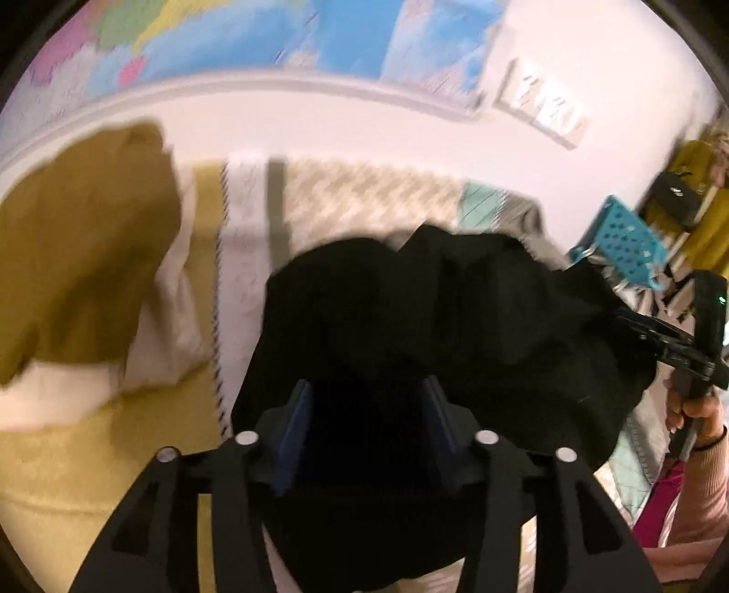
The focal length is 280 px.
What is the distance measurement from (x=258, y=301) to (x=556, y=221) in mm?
693

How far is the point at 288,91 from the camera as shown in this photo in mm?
213

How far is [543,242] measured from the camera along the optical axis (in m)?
0.429

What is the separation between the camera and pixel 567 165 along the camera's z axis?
1.362ft

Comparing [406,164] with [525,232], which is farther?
[525,232]

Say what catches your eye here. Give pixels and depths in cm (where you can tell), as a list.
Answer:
- large black garment [455,319]
- patterned quilt-covered table [364,195]: 34.2 cm

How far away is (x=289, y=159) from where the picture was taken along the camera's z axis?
11.08 inches

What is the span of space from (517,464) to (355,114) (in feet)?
1.115

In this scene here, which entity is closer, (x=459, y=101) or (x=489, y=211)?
(x=459, y=101)

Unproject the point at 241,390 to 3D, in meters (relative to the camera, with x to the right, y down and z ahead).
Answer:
(-0.076, 0.048, 0.157)

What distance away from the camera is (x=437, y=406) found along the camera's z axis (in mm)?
95

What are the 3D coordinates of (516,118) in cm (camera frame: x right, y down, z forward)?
(24.0, -30.8, 31.7)

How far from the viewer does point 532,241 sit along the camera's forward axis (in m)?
0.420

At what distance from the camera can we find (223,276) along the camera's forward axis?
8.53 inches

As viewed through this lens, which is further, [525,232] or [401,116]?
[525,232]

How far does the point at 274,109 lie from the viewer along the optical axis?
8.87 inches

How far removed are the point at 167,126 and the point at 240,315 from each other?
0.750 feet
